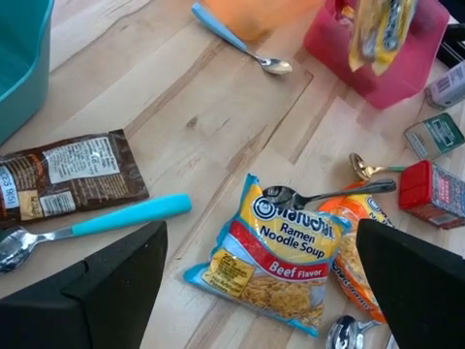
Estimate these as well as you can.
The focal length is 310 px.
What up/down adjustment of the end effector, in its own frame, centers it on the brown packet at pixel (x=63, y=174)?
down 36 mm
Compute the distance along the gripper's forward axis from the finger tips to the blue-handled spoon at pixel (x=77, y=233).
134 mm
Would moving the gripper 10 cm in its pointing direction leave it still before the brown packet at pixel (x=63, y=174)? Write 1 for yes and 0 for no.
1
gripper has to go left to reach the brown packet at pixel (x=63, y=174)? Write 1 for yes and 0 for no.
1
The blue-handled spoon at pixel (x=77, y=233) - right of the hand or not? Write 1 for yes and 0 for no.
0
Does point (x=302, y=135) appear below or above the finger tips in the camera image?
above
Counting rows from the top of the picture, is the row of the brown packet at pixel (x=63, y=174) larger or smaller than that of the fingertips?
smaller
